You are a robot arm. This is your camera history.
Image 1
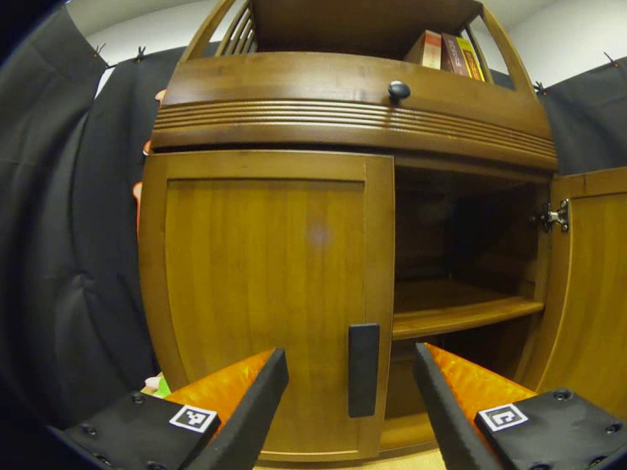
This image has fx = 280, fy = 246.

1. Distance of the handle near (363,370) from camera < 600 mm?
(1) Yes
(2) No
1
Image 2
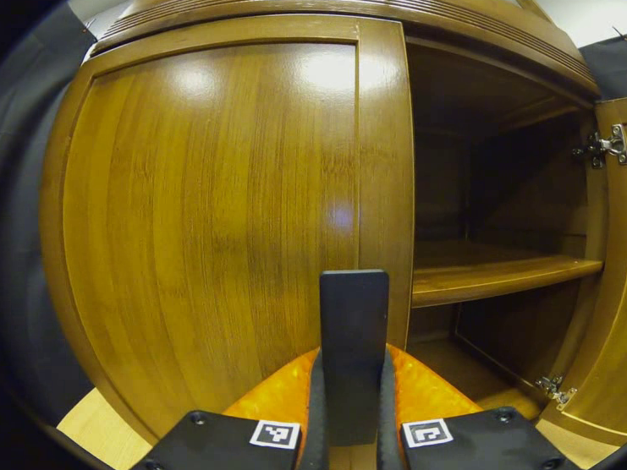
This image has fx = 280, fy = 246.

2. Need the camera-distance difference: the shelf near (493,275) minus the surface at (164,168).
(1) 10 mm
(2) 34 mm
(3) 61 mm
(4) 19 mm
3
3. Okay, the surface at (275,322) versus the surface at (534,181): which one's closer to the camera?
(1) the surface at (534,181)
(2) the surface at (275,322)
2
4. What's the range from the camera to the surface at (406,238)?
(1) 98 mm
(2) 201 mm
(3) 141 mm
3
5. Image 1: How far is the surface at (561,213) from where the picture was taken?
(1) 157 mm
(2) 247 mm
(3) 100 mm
2
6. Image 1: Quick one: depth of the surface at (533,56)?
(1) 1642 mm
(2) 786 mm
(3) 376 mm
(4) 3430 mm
2
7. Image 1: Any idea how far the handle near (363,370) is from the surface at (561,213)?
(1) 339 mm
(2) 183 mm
1
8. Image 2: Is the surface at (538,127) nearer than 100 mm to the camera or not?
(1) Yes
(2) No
2
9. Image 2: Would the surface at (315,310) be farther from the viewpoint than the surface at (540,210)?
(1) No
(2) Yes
1
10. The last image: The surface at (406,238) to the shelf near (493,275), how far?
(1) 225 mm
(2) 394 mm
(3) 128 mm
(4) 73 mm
3
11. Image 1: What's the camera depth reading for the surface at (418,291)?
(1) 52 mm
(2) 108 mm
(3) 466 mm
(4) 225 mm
3
